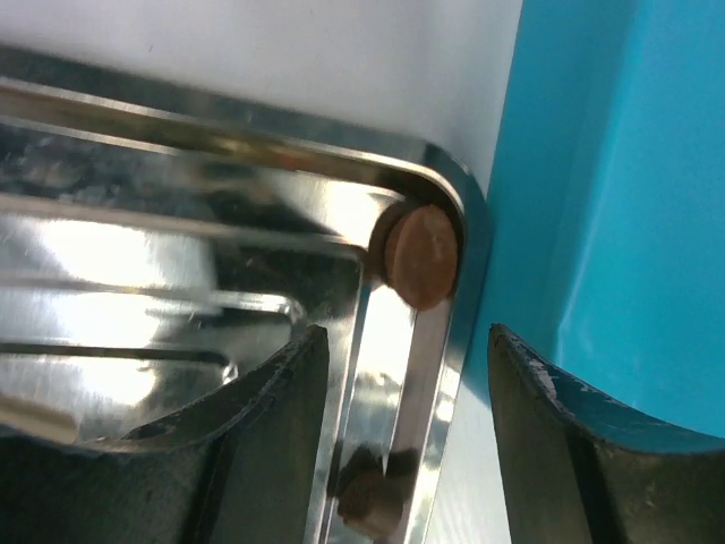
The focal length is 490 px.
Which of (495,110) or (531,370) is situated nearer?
(531,370)

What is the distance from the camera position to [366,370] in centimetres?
19.3

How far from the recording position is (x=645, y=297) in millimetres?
150

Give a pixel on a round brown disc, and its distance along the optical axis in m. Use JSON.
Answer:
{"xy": [420, 256], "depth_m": 0.174}

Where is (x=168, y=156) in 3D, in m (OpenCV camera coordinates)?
(-0.060, -0.036, 0.159)

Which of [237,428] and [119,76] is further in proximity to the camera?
[119,76]

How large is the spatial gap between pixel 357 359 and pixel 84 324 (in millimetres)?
92

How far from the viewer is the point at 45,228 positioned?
0.15 m

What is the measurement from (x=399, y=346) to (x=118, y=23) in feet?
0.46

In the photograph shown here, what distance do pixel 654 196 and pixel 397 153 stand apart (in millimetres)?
84

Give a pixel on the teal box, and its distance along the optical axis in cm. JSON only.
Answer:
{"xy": [718, 204], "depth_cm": 14.9}

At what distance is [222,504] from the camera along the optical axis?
0.07 meters

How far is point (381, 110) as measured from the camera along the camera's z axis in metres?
0.17

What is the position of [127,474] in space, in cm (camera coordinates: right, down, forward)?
(-2.1, 1.9, 4.7)

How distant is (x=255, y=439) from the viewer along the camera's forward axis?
0.08m

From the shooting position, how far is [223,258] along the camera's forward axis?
170 millimetres

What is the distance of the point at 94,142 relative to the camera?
0.15m

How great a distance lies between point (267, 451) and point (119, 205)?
0.11 m

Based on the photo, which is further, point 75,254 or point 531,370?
point 75,254
